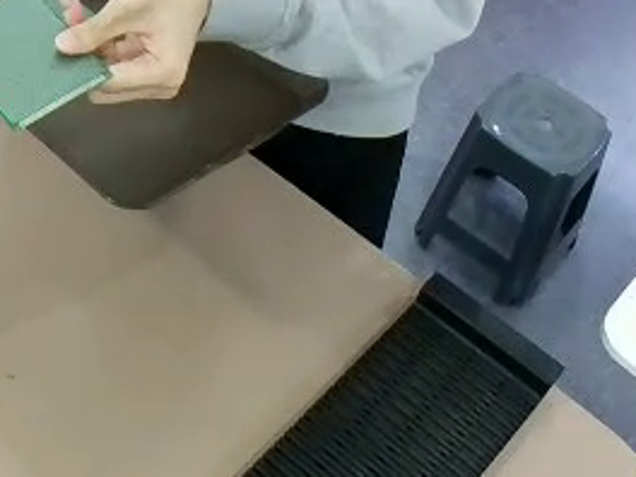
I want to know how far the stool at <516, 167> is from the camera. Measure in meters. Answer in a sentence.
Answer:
From where the picture was taken, the stool at <516, 167> is about 1.83 meters away.
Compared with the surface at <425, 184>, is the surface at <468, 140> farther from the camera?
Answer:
no
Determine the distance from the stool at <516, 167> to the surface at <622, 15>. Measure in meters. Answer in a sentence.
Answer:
The direct distance between the stool at <516, 167> and the surface at <622, 15> works out to 1.31 meters.
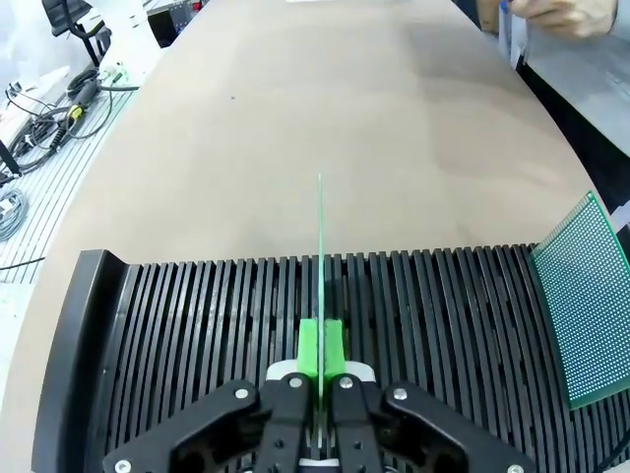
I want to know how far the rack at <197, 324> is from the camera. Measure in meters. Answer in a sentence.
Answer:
From where the picture was taken, the rack at <197, 324> is about 0.23 meters away.
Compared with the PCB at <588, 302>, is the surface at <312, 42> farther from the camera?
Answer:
yes
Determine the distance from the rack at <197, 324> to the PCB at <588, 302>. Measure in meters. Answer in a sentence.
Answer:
The direct distance between the rack at <197, 324> and the PCB at <588, 302> works out to 0.25 meters.
